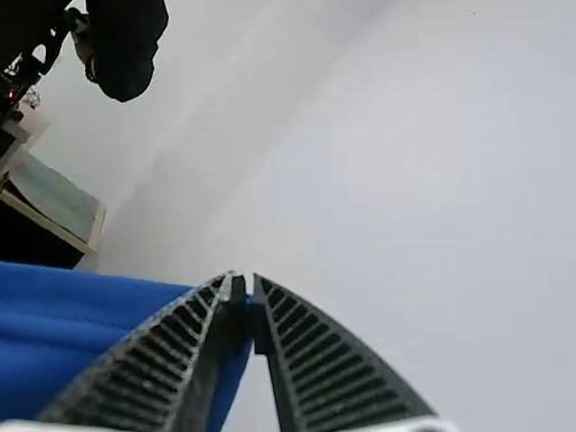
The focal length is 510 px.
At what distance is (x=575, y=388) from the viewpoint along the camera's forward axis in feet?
1.39

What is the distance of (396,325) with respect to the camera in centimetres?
59.4

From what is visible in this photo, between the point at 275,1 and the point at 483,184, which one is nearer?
the point at 483,184

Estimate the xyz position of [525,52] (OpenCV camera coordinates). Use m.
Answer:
(0.300, -0.208, 0.649)

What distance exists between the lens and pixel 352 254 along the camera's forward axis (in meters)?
0.71

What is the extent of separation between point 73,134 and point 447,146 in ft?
3.43

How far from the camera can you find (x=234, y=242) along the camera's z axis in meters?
0.96

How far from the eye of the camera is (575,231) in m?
0.49

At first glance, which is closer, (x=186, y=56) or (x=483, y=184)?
(x=483, y=184)

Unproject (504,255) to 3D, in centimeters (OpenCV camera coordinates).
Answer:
(22.2, 4.0, 53.1)

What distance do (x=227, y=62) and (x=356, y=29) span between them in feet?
1.53

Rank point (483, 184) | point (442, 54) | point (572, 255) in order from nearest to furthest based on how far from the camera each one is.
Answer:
point (572, 255)
point (483, 184)
point (442, 54)

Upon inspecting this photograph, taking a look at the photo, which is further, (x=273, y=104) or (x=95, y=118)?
(x=95, y=118)

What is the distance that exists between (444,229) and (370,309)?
132 mm

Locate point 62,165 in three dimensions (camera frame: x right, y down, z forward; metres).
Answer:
(-0.618, -0.139, 1.370)

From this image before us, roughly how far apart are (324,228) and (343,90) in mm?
294

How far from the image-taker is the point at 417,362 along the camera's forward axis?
1.801ft

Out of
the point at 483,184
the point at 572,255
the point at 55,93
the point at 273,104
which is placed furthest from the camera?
the point at 55,93

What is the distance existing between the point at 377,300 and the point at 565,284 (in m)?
0.22

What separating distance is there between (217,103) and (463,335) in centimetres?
93.5

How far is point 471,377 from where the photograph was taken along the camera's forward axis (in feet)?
1.63

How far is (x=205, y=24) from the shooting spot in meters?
1.30

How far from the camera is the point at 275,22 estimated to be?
49.03 inches
